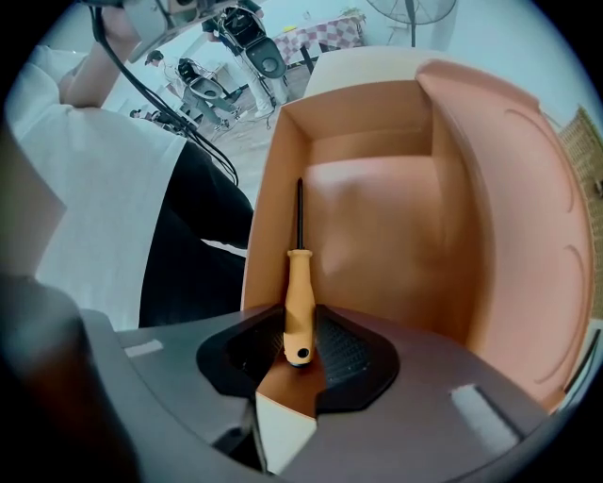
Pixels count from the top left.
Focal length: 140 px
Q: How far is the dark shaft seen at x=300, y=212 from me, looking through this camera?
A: 132 millimeters.
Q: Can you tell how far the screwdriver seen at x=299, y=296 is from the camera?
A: 102 millimeters.
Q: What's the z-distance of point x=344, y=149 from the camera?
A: 140 millimeters.
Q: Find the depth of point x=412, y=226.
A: 102 millimeters.
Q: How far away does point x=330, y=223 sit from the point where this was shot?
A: 129 millimeters.
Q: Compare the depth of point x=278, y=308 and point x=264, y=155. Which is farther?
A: Point x=264, y=155.
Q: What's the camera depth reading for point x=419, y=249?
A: 97 millimeters.
